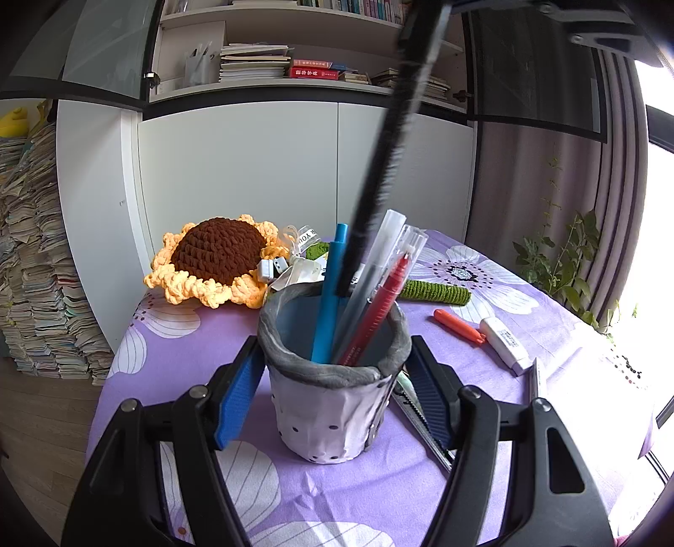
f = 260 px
Euclidean the red pen @ (x=379, y=307)–the orange marker @ (x=458, y=325)	183 mm.
estimated depth of the grey-rimmed white pen cup @ (x=333, y=404)	90 mm.
camera-nearest of the white correction tape @ (x=504, y=341) and the crochet sunflower @ (x=215, y=261)	The white correction tape.
camera range gap the green stem @ (x=437, y=291) over the blue pen @ (x=331, y=295)	181 mm.
camera range to the orange marker @ (x=458, y=325)	246 mm.
depth at the red pen @ (x=379, y=307)	104 mm.
